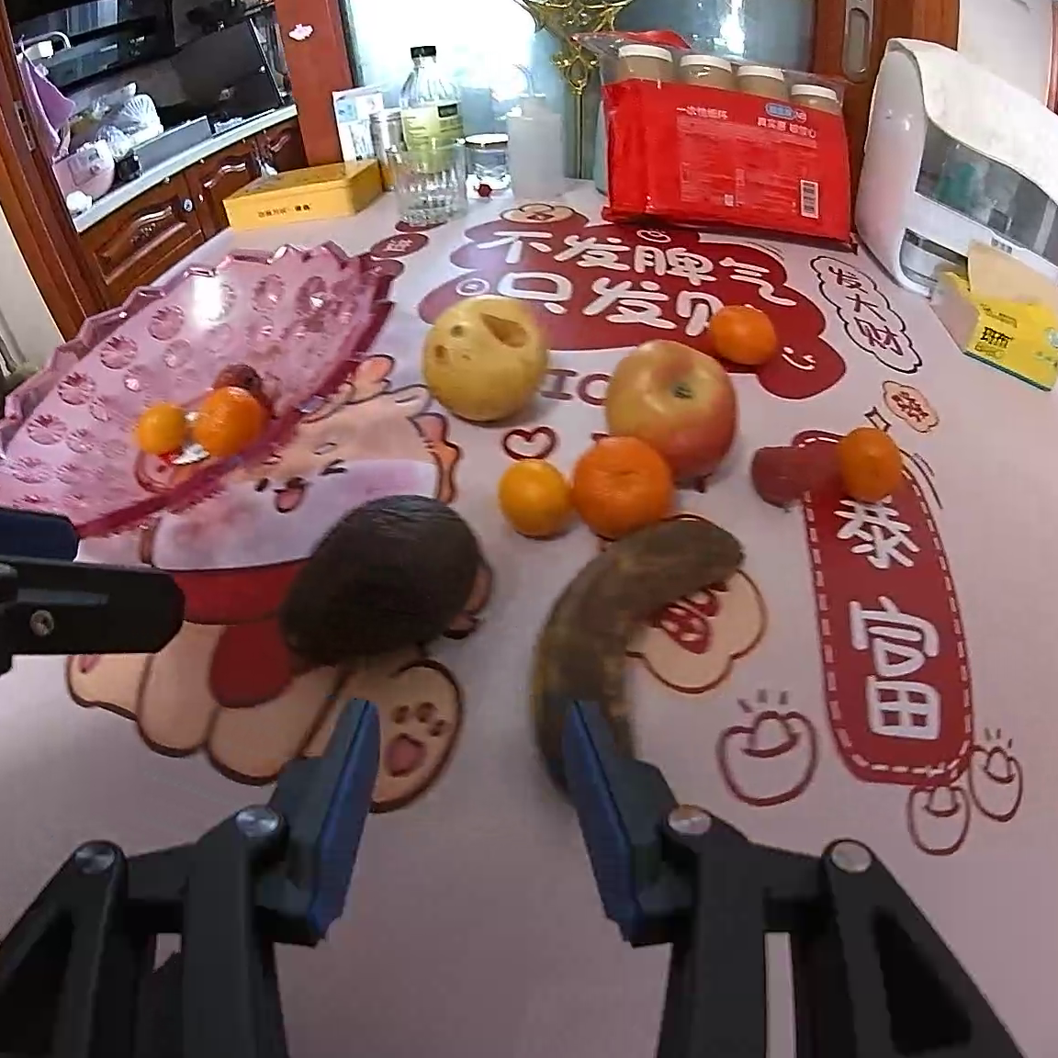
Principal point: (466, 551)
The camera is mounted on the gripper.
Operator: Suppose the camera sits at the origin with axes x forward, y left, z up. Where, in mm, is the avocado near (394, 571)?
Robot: [195, 27, -1]
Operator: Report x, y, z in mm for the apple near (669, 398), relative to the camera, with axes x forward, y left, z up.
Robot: [236, -90, 77]
